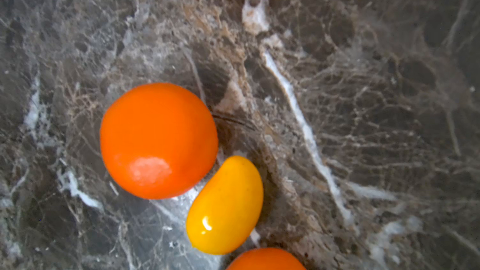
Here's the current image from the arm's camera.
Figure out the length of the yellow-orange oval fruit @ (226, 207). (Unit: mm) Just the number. 37
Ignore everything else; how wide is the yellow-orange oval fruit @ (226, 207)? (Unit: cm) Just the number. 2.5
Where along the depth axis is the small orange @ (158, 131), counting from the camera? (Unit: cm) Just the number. 7.5
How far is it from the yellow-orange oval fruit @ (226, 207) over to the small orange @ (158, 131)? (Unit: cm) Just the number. 3.5
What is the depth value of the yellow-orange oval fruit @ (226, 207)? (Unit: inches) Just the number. 3.2
